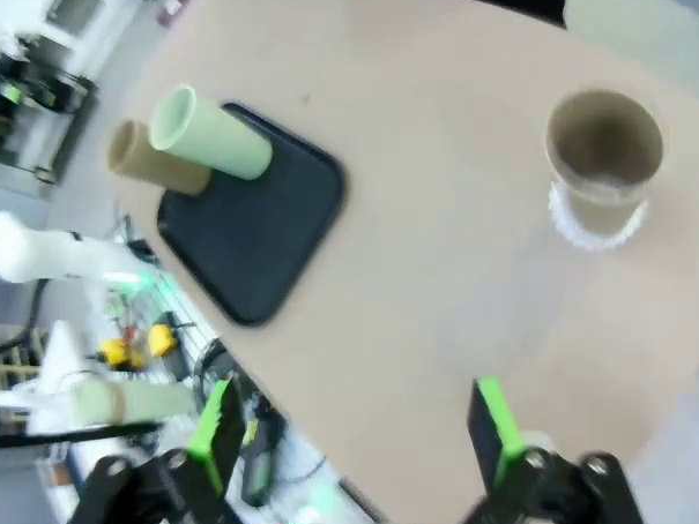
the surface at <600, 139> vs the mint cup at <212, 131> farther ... The mint cup at <212, 131>
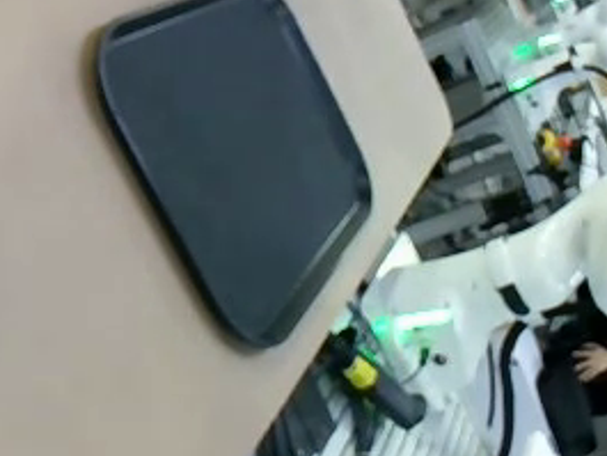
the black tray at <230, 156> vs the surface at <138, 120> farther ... The black tray at <230, 156>
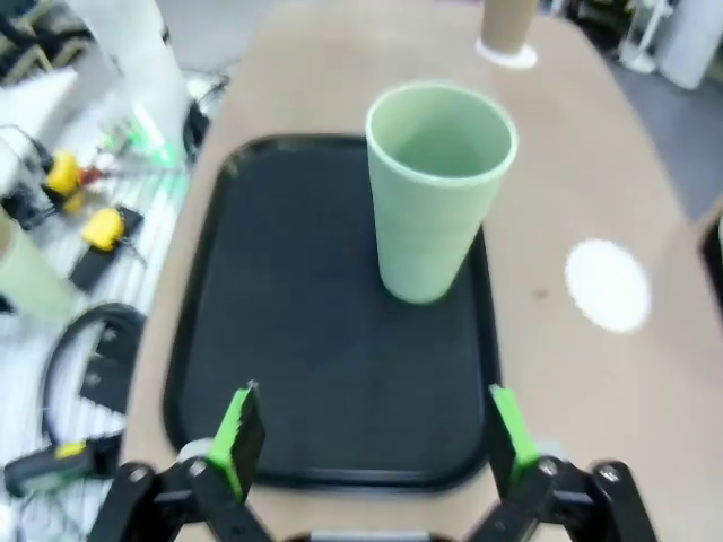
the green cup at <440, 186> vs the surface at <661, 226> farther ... The surface at <661, 226>
